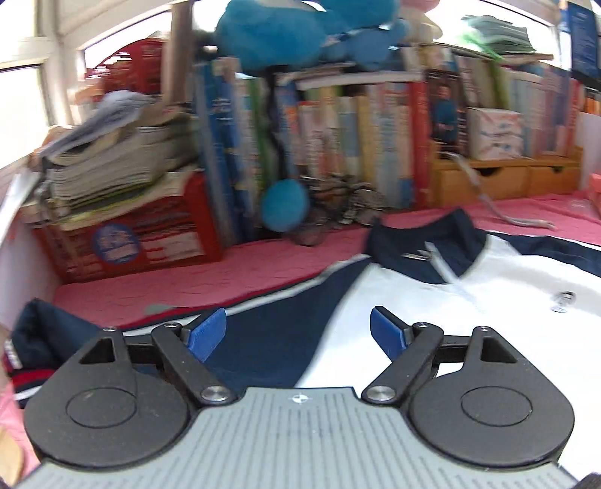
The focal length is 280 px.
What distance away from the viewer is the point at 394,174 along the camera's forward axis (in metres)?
0.459

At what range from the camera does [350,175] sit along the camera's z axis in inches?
17.99

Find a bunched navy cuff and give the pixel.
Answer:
[41,331]

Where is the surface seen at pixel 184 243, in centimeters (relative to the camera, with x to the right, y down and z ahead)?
(-17.9, 0.0, 41.2)

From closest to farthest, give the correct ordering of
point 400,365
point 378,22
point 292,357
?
point 400,365 < point 292,357 < point 378,22

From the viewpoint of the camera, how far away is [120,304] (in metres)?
0.354

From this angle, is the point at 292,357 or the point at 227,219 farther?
the point at 227,219

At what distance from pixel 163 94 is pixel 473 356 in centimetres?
41.3

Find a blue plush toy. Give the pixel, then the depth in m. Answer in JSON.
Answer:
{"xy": [271, 34], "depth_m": 0.307}

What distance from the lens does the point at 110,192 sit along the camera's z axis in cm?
30.3

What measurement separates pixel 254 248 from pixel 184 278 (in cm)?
11.8

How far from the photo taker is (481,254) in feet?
1.041

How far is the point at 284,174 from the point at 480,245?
29.9cm

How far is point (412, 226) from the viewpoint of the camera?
1.408 feet

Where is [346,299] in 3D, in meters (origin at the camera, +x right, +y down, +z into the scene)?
(0.050, 0.060, 0.297)

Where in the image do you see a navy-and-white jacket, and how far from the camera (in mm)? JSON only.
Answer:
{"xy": [431, 301], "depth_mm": 279}

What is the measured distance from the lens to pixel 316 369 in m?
0.227

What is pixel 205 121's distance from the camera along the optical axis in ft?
1.128

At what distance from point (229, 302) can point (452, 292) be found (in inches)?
10.26
